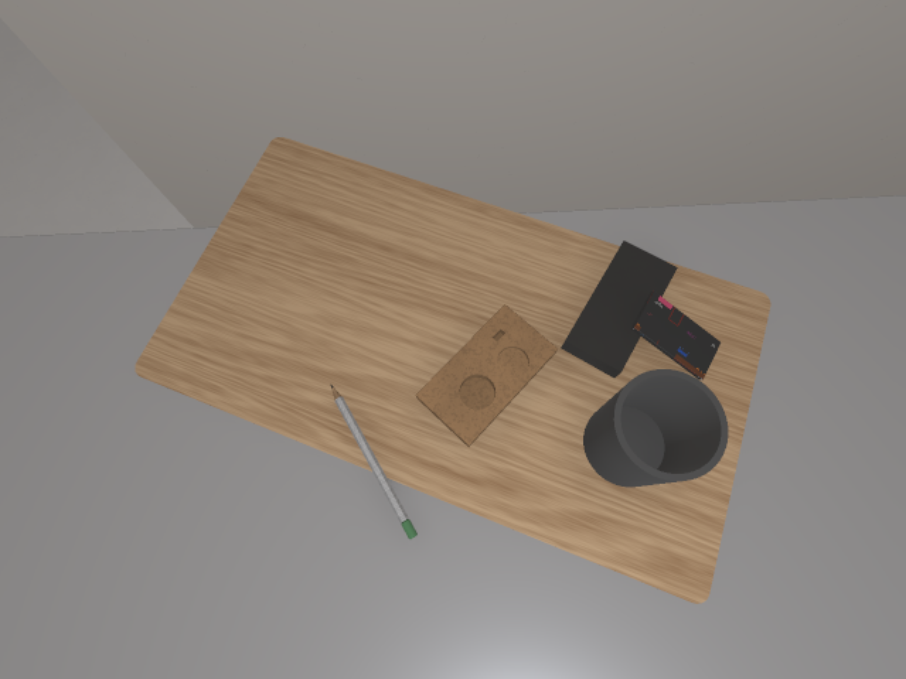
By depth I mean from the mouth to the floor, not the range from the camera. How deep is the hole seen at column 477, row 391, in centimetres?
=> roughly 1.1 centimeters
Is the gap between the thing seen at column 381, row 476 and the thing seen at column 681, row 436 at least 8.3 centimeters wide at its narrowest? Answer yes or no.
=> yes
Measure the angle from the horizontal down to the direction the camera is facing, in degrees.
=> roughly 71°
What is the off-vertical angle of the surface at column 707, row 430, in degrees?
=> roughly 1°
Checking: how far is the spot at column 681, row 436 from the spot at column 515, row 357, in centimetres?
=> roughly 14.6 centimeters
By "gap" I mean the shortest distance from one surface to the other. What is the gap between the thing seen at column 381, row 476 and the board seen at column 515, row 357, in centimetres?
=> roughly 5.5 centimeters
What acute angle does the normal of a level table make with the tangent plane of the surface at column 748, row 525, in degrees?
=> roughly 90°
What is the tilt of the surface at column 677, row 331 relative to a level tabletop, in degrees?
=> roughly 18°
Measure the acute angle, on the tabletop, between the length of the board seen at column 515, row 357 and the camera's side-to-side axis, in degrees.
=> roughly 47°
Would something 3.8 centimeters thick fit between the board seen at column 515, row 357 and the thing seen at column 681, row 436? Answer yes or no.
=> yes
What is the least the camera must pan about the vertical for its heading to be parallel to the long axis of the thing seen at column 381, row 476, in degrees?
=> roughly 28°
